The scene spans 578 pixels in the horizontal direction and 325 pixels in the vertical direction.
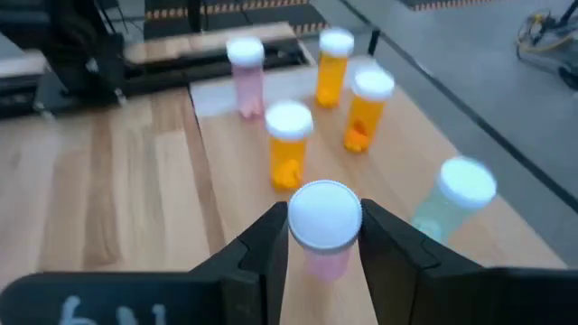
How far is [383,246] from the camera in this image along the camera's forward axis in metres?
0.080

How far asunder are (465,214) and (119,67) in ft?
1.775

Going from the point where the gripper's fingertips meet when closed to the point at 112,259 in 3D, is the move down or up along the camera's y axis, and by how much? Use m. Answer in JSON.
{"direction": "down", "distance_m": 0.085}

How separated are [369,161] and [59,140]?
44.5 cm

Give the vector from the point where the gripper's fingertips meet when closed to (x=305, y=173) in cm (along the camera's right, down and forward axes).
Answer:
(-0.2, -1.2, 10.7)

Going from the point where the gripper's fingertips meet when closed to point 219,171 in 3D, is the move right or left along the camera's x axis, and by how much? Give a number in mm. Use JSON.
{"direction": "left", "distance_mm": 66}

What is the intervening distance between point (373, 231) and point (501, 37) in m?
3.180

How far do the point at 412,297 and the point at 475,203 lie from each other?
0.319 ft

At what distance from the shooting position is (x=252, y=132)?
24.1 cm

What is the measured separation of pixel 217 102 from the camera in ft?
0.863

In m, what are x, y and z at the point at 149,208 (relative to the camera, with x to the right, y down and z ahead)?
(-0.177, 0.054, 0.357)

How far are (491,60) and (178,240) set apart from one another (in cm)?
270.5

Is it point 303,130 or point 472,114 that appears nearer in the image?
point 303,130

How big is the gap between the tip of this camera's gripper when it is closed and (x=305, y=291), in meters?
0.076

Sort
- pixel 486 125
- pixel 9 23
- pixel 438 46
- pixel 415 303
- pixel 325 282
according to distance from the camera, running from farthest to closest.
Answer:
1. pixel 438 46
2. pixel 486 125
3. pixel 9 23
4. pixel 325 282
5. pixel 415 303

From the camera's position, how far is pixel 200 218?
13.85 inches

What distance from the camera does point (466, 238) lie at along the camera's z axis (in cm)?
18.8

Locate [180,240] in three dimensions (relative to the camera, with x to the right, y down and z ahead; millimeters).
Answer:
(-130, 87, 333)

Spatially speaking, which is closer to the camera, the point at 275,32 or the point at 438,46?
the point at 275,32

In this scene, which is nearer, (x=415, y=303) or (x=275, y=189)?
(x=415, y=303)

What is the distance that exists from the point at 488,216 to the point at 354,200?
0.152 m

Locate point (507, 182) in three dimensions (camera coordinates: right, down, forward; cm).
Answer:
(109.2, 9.5, 148.9)

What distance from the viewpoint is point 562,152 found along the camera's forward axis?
1650mm

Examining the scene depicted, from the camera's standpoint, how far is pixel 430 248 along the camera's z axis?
0.068 meters

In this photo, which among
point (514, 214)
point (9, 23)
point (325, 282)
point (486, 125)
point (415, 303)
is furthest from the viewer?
point (486, 125)

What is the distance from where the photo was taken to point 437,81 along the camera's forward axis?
2026 mm

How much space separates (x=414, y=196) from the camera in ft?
0.683
